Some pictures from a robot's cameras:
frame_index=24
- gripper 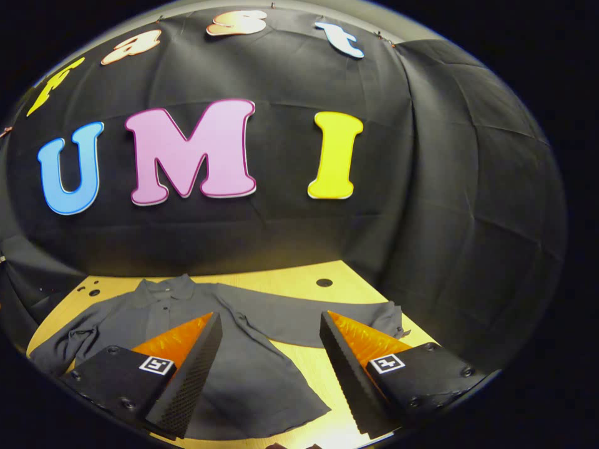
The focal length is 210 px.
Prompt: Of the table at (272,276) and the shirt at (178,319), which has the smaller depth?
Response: the shirt

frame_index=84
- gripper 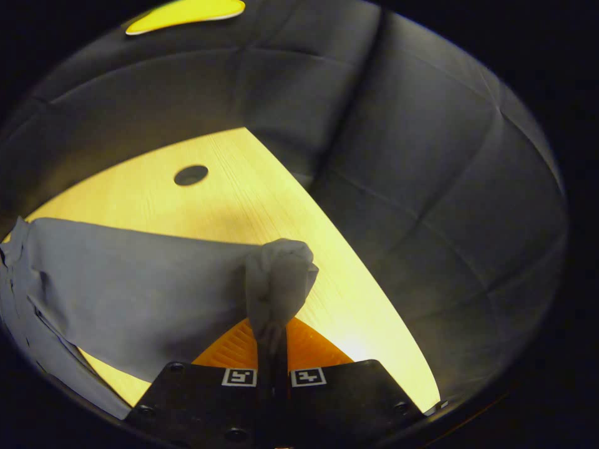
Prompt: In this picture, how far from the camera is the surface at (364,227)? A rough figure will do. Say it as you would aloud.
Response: sixty-one centimetres

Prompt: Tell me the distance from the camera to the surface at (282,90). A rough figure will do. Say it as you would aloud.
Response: thirty-two centimetres

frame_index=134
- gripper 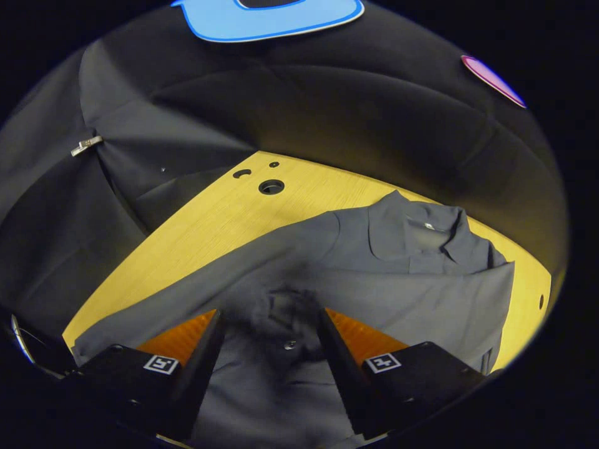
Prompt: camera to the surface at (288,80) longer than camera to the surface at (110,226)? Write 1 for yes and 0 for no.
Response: 0

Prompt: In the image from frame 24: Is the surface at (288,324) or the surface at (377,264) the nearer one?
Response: the surface at (288,324)

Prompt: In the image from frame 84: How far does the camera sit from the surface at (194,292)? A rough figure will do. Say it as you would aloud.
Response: fifteen centimetres

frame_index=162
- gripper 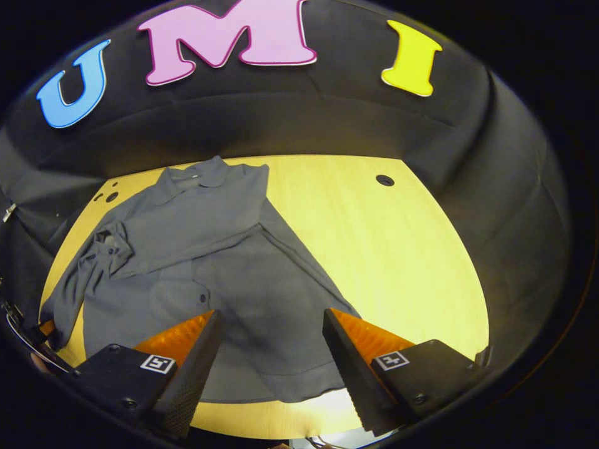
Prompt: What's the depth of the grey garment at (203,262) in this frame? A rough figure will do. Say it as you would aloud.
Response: thirty-one centimetres

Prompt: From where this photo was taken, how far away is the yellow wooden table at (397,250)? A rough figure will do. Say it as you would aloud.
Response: thirty-six centimetres

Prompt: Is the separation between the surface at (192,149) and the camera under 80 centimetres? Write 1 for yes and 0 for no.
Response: 1

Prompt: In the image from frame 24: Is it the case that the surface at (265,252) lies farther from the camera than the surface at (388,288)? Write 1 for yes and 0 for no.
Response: 0

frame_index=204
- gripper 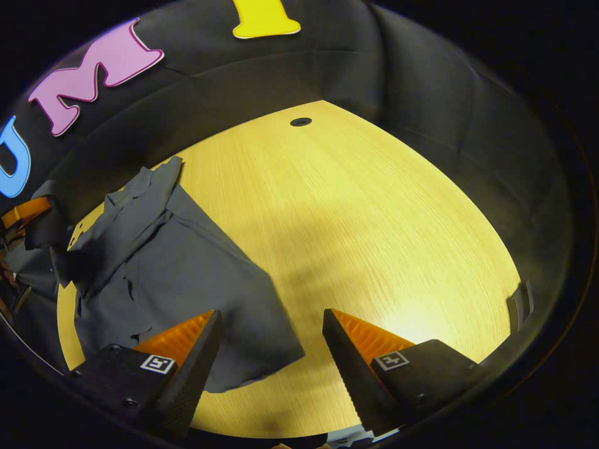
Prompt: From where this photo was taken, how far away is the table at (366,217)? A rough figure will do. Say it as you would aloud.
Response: twenty-five centimetres

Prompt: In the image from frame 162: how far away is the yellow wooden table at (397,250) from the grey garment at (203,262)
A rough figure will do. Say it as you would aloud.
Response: thirty-six centimetres

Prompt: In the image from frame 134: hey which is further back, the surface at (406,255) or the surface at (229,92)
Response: the surface at (229,92)

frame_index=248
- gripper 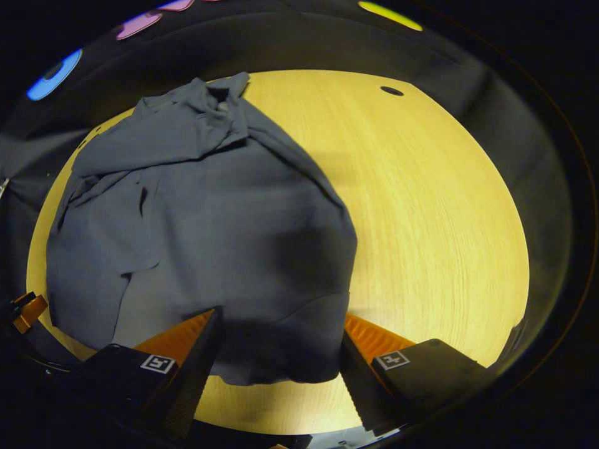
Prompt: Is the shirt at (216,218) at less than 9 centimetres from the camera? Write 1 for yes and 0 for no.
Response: 0

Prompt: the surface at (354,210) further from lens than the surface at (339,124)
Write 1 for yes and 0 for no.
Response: 0

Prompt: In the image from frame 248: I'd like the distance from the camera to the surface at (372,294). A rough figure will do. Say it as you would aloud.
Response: fifteen centimetres

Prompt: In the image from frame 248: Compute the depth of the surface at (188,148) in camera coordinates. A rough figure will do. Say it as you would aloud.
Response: twenty-one centimetres

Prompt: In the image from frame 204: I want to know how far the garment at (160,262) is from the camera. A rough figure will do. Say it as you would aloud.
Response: twenty-six centimetres

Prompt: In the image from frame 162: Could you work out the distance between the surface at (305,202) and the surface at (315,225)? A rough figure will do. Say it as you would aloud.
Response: eight centimetres

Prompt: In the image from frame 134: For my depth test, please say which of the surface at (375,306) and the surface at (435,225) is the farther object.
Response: the surface at (435,225)

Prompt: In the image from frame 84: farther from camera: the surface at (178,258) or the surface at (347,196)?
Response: the surface at (347,196)

